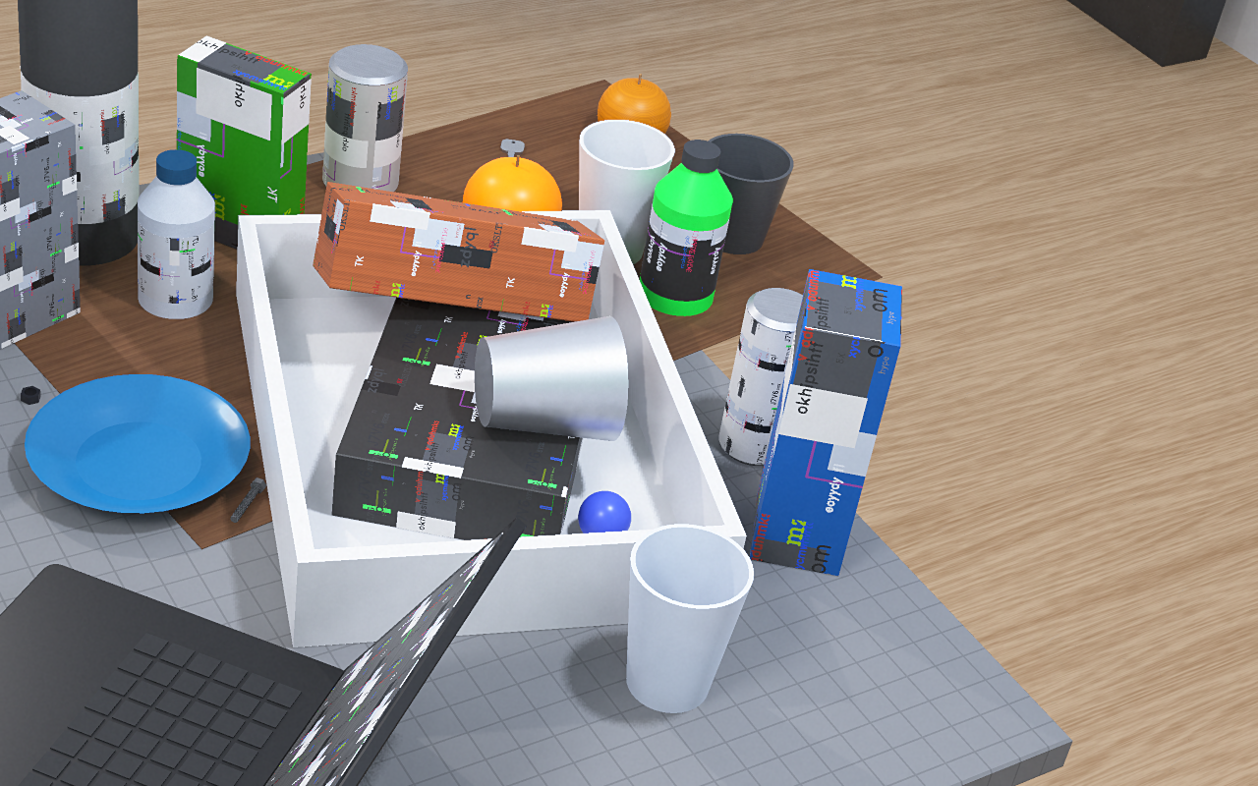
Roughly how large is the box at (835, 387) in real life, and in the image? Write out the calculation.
True size ≈ 21.8 cm
Edge pixels: (794, 567), (861, 279)
Size in the image = √((861 − 794)² + (567 − 279)²) = 296 px
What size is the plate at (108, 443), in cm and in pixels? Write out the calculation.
True size ≈ 15.4 cm
Edge pixels: (25, 443), (249, 443)
Size in the image = 249 − 25 = 224 px
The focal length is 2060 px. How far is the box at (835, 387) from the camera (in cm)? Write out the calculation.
Distance = focal length × true size ÷ size in the image = 2060 × 21.8 ÷ 296 = 151.7 cm
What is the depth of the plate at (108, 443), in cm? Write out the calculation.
Distance = focal length × true size ÷ size in the image = 2060 × 15.4 ÷ 224 = 141.6 cm
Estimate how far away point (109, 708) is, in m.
1.27
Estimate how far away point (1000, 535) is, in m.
3.01
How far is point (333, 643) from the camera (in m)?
1.36
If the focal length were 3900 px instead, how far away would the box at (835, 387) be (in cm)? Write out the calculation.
Distance = focal length × true size ÷ size in the image = 3900 × 21.8 ÷ 296 = 287.2 cm
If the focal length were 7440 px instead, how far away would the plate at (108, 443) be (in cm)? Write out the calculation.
Distance = focal length × true size ÷ size in the image = 7440 × 15.4 ÷ 224 = 511.5 cm
